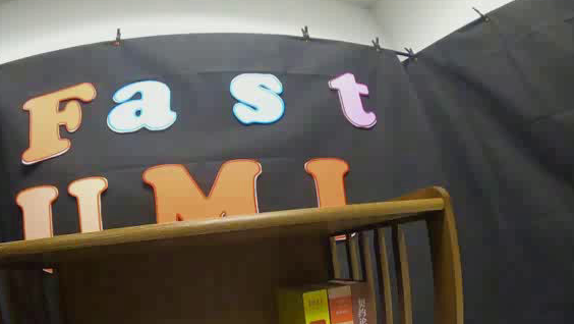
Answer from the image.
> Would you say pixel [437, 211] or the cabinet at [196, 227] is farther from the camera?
Pixel [437, 211]
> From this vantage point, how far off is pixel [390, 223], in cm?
46.9 centimeters
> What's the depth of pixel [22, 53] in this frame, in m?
1.239 meters
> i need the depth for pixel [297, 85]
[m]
1.448 meters
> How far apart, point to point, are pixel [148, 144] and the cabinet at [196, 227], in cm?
90.3 centimeters
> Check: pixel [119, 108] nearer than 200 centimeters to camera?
Yep
